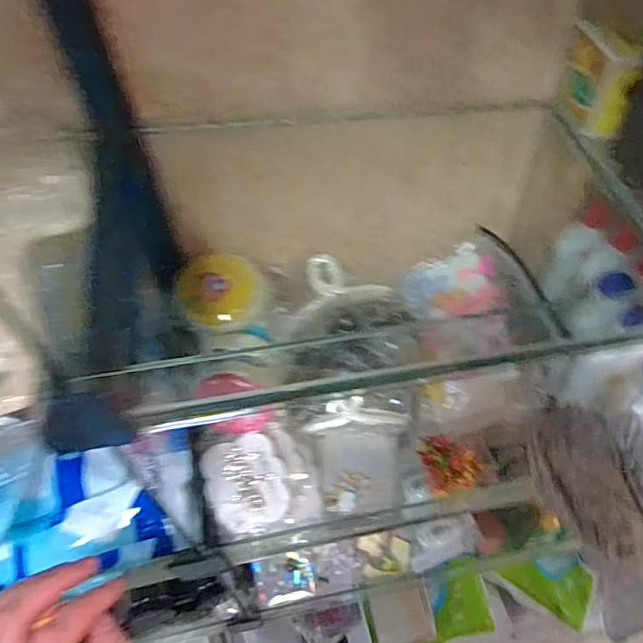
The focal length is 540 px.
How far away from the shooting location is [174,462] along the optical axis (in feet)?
1.515

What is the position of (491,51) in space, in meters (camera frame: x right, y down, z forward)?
(0.134, -0.202, 0.432)

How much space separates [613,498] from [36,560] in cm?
41.4

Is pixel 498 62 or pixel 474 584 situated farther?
pixel 474 584

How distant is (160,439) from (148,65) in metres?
0.274

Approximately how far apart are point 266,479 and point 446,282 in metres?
0.262

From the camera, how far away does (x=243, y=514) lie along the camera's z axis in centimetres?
46.1

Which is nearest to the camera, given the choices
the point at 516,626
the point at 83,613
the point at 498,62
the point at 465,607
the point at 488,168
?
the point at 83,613

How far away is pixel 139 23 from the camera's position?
39.4cm

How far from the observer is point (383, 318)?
0.524m

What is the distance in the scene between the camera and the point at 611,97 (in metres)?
0.392

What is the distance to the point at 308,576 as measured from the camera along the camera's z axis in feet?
2.094

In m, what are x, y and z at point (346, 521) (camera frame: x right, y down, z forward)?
(0.024, 0.185, 0.472)

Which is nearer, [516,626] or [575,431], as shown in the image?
[575,431]

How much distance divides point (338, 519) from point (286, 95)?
34.9cm

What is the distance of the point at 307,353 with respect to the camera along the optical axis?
0.506 meters

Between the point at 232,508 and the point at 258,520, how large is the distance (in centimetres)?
2.4

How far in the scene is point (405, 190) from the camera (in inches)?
20.32

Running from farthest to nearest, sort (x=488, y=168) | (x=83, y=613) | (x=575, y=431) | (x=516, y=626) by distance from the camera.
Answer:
(x=516, y=626) → (x=488, y=168) → (x=575, y=431) → (x=83, y=613)

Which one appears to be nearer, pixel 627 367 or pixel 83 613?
pixel 83 613

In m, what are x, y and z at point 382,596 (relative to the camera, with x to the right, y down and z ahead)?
(0.092, 0.418, 0.757)

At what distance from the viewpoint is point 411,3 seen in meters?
0.410

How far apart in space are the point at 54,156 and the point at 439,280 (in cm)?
33.8
